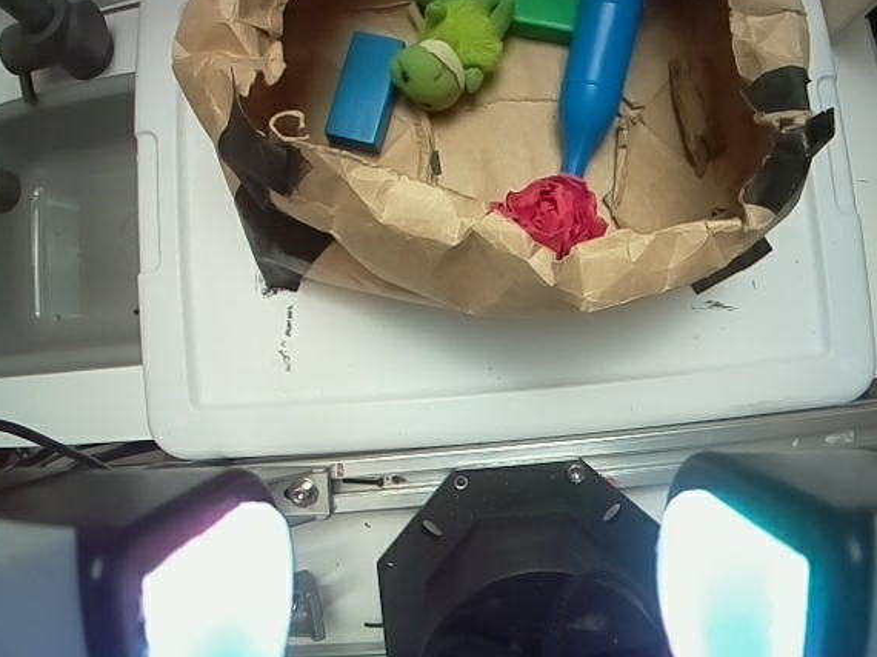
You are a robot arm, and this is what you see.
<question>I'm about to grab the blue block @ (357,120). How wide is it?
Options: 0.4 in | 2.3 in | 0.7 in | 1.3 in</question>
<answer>1.3 in</answer>
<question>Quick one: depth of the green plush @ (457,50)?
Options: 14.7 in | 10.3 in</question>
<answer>10.3 in</answer>
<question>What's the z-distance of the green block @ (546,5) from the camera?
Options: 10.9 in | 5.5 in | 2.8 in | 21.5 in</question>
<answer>10.9 in</answer>
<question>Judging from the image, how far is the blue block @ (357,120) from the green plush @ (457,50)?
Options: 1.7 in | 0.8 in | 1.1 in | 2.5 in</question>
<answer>2.5 in</answer>
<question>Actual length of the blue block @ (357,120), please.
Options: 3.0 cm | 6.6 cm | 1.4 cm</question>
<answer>6.6 cm</answer>
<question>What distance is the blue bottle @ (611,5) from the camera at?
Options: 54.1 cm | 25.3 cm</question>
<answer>25.3 cm</answer>
